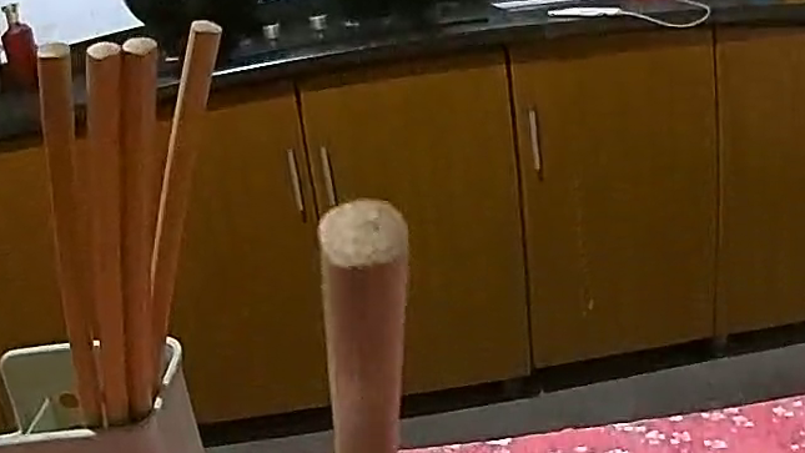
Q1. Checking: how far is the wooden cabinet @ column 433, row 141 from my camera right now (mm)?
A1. 1328 mm.

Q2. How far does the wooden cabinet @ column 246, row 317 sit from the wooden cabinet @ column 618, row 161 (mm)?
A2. 761 mm.

